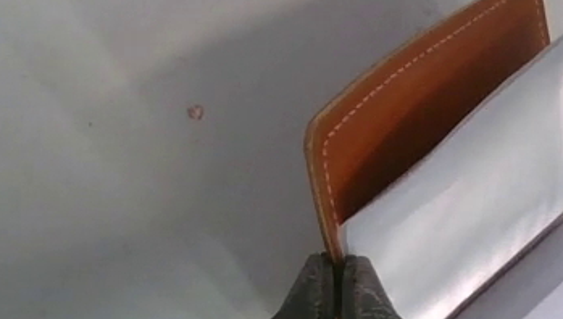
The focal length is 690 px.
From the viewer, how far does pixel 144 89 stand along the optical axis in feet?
0.550

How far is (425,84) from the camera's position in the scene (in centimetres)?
15.5

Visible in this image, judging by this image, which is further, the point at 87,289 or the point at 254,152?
the point at 254,152

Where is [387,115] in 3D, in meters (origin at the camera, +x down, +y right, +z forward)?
(-0.010, 0.023, 0.150)

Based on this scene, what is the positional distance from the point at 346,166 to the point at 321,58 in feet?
0.175

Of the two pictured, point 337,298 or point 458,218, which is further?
point 458,218

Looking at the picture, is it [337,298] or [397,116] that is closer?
[337,298]

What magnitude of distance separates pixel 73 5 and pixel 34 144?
0.112 ft

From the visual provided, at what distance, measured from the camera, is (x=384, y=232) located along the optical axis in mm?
151

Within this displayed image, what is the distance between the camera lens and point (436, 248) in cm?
16.4

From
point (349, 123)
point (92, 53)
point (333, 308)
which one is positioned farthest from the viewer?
point (92, 53)

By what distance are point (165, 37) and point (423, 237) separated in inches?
3.09

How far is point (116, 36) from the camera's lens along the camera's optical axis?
0.168m

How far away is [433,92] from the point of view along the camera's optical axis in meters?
0.157

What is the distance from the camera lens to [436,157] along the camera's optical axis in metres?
0.153

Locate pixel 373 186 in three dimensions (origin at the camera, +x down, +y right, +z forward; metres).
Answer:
(0.006, 0.020, 0.151)

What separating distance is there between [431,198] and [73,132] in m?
0.082

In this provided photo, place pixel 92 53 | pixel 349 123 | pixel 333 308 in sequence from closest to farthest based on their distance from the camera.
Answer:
1. pixel 333 308
2. pixel 349 123
3. pixel 92 53

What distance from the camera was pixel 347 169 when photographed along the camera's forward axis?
0.145 meters

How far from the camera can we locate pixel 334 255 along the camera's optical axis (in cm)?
14.2

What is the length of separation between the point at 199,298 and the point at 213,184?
1.08 inches

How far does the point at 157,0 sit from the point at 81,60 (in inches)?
0.96

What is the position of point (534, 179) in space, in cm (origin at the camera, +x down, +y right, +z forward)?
(0.5, 6.8, 18.1)
